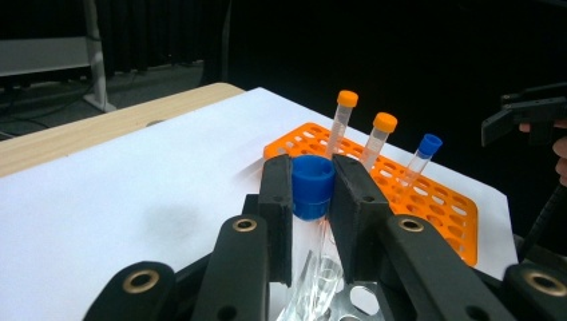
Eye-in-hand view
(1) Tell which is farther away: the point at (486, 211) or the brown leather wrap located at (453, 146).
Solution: I can't see the brown leather wrap here.
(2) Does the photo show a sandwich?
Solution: no
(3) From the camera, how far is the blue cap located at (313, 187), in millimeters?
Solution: 95 mm
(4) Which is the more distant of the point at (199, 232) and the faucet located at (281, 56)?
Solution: The camera can't see the faucet from here.
